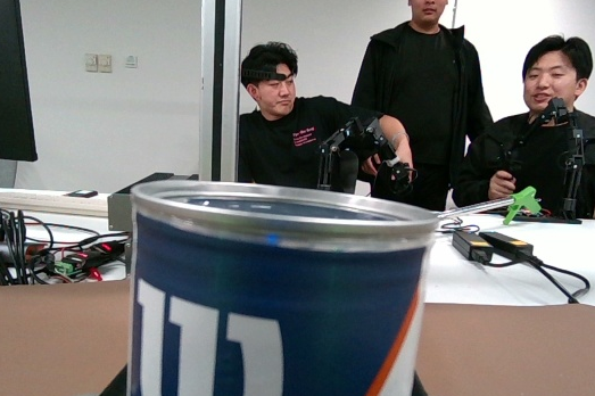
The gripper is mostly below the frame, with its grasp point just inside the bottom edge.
Operator question: how far should I jog the arm left/right and up/down to center on the can at (275, 336)?
[A] right: 0.6 centimetres, down: 4.7 centimetres
[B] right: 0.6 centimetres, up: 4.7 centimetres

B

What's the range from the camera to the can at (275, 336)?
[A] 3.8 centimetres
[B] 37.6 centimetres
[C] 17.6 centimetres
[D] 8.2 centimetres

D

